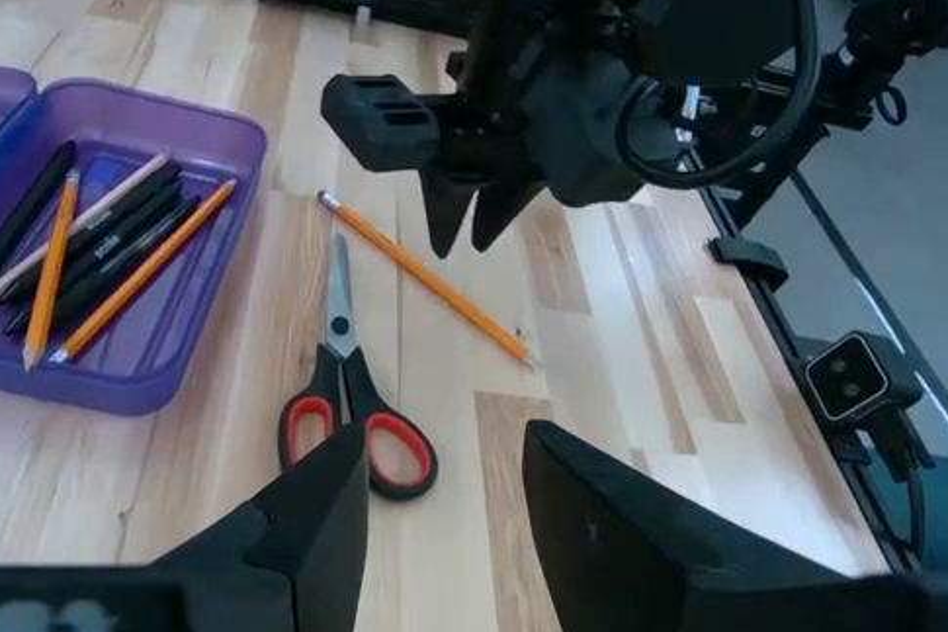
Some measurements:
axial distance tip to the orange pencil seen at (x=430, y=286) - 29.2 centimeters.
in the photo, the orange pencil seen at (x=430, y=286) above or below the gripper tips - Above.
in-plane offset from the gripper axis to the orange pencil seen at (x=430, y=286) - 1.1 centimeters to the right, 4.9 centimeters down.
